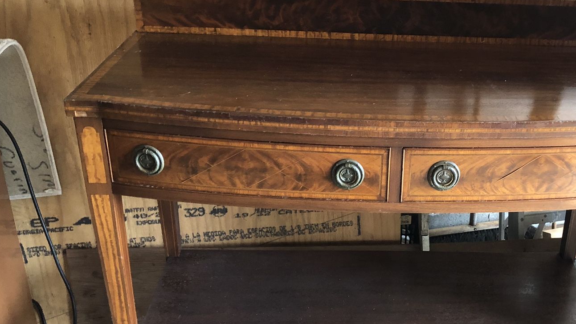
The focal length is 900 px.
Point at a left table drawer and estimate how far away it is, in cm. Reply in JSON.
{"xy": [248, 166], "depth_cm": 146.5}
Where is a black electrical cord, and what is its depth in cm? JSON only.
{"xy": [53, 253], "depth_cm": 207.4}
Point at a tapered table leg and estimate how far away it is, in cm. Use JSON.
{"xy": [118, 285], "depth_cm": 159.3}
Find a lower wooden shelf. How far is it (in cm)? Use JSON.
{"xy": [370, 310], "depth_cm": 182.4}
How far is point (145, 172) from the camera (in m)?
1.474
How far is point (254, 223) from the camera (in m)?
2.168
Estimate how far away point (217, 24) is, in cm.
178.6
